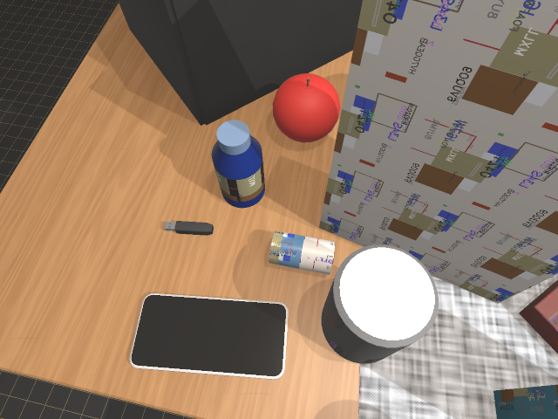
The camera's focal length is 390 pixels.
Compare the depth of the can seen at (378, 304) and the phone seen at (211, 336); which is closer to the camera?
The closer one is the can.
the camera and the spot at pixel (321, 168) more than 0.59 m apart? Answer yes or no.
No
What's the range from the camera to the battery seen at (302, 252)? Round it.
0.37 m, roughly.
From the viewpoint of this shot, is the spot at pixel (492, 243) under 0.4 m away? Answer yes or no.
Yes
